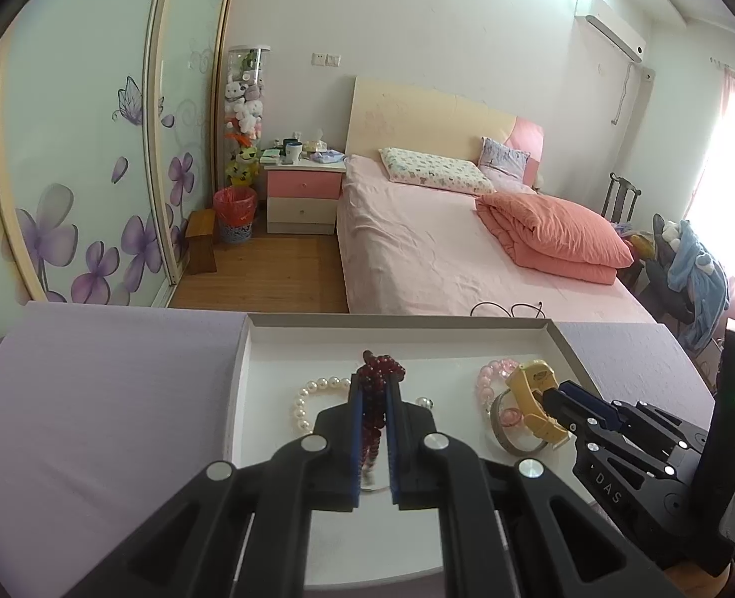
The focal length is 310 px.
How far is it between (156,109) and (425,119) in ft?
5.26

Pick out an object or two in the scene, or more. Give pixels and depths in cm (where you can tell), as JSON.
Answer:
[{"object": "shallow white tray", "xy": [406, 332], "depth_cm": 28.8}, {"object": "pink bed", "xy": [451, 252], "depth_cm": 111.2}, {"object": "nightstand", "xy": [303, 191], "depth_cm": 171.6}, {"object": "dark red bead string", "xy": [378, 377]}, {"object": "pink bead bracelet", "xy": [493, 377]}]

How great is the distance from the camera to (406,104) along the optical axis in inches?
66.85

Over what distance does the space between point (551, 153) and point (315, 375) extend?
2.74m

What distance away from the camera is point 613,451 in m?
0.11

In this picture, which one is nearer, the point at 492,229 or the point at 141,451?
the point at 141,451

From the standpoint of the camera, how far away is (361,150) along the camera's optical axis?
185.8 cm

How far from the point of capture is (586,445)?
0.381 ft

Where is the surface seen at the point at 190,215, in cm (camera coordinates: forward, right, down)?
(149.5, -100.6, -47.8)

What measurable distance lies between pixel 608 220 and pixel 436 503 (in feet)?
9.79

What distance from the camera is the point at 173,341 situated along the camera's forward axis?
0.25 m

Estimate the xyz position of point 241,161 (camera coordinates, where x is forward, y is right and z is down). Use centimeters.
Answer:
(163.7, -77.2, -83.9)

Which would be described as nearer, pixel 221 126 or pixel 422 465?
pixel 422 465

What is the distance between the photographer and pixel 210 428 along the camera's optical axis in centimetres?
19.5

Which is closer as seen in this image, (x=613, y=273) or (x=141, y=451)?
(x=141, y=451)

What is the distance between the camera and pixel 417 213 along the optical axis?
1.33 meters

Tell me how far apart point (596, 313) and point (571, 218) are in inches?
16.72

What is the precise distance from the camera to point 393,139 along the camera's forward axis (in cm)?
183.9
